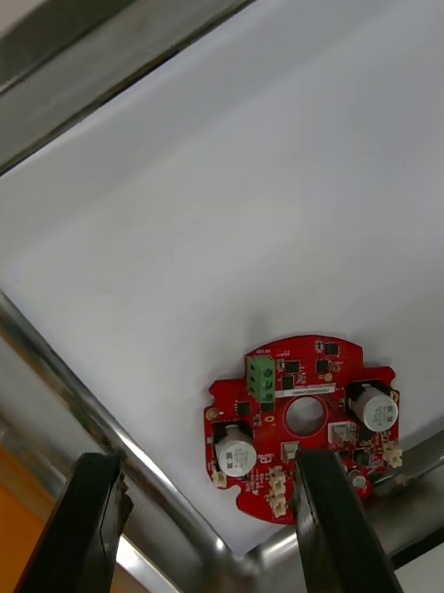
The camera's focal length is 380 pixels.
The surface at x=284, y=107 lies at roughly 5.5 inches from the camera.
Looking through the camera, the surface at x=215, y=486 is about 7.4 inches away.
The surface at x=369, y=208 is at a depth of 6.1 inches.
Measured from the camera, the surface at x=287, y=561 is 7.7 inches away.
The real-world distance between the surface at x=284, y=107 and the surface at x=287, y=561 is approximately 8.3 inches.
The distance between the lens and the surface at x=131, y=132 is 5.3 inches.
